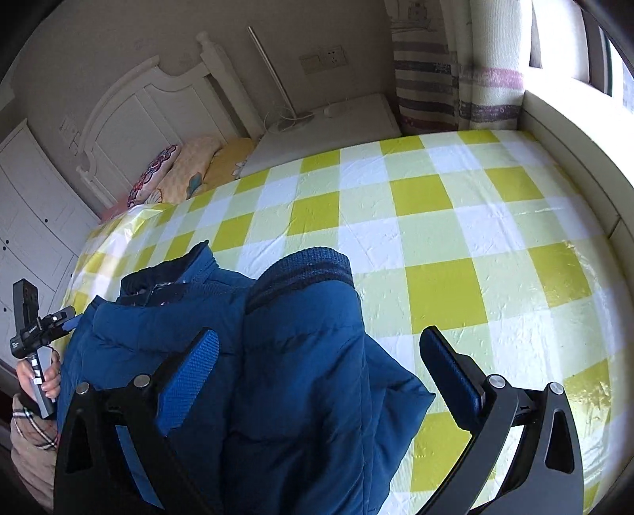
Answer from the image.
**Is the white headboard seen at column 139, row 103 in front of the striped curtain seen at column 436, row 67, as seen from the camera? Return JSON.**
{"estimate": false}

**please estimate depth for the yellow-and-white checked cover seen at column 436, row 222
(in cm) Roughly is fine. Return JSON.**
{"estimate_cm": 19}

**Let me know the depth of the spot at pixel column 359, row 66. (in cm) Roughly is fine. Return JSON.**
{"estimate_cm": 69}

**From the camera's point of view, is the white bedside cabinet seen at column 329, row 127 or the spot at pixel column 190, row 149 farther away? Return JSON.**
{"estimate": "spot at pixel column 190, row 149"}

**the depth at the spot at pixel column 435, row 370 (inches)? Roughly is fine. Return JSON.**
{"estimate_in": 4}

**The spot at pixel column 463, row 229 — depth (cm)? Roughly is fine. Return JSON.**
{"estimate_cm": 17}

